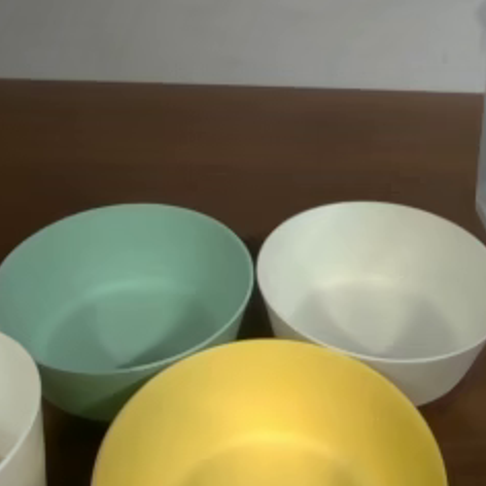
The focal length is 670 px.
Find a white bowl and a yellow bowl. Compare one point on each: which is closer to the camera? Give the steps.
White bowl: pixel (384, 287), depth: about 37.8 cm
Yellow bowl: pixel (268, 447), depth: about 28.3 cm
Comparison: 28.3 < 37.8
Closer: yellow bowl
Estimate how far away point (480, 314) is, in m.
0.330
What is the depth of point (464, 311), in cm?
34.4
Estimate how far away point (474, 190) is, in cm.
48.4
